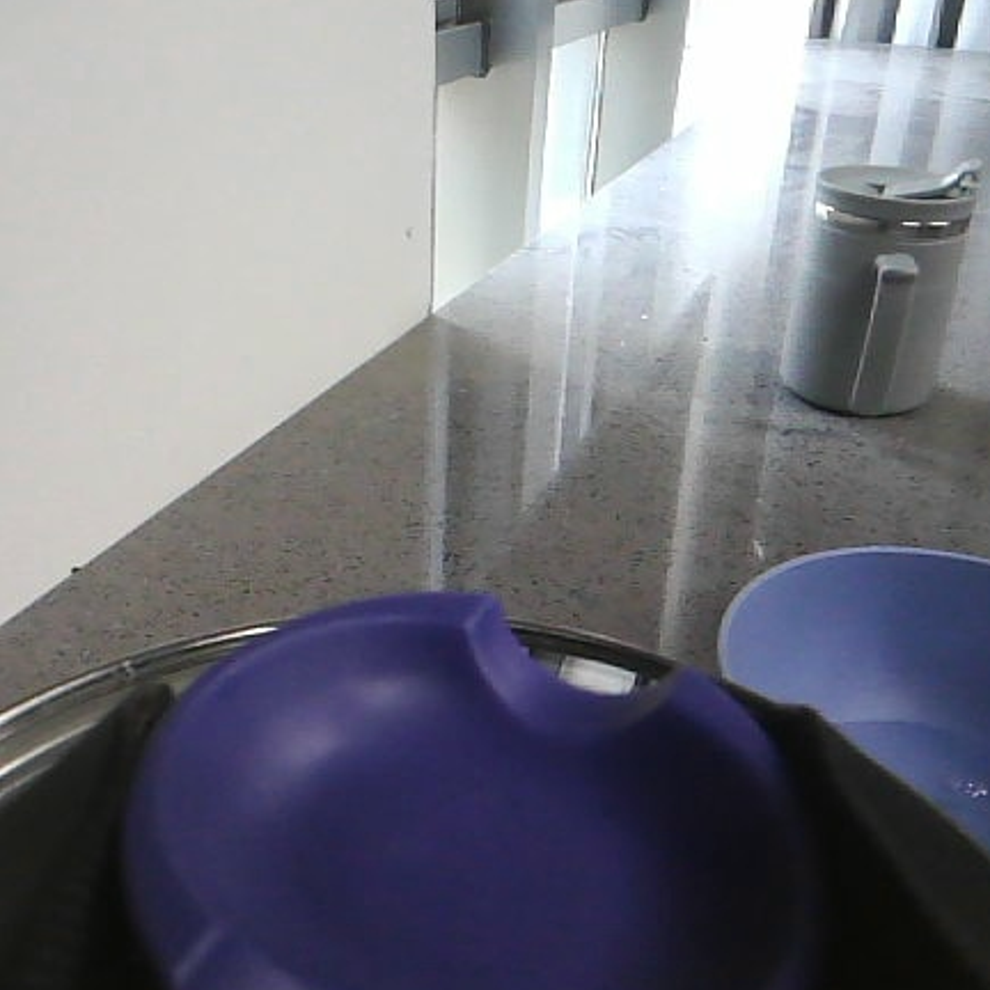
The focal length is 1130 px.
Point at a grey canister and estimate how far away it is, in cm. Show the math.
Location: (890, 232)
Edges: (850, 411), (901, 169)
Span in the image = √((901 - 850)² + (411 - 169)²) = 247 px
Real span ≈ 14.0 cm
Depth = focal length · real span / span in the image = 1130 · 14.0 / 247 = 64.0 cm
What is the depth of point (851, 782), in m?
0.09
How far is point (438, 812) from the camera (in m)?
0.09
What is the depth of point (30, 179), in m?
0.39
